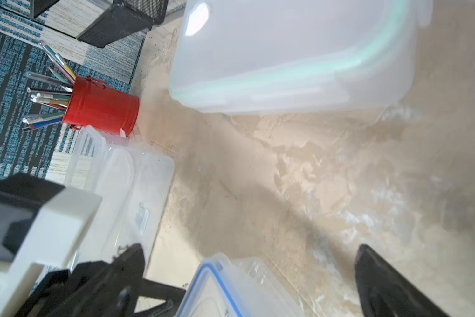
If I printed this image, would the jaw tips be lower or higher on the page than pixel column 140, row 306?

higher

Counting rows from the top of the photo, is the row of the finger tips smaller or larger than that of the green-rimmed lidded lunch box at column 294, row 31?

larger

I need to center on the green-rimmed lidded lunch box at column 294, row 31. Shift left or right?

right

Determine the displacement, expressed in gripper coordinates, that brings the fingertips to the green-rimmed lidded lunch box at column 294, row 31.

right by 2.3 cm; up by 8.4 cm; forward by 6.3 cm

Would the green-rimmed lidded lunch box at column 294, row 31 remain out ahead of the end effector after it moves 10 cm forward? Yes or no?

no

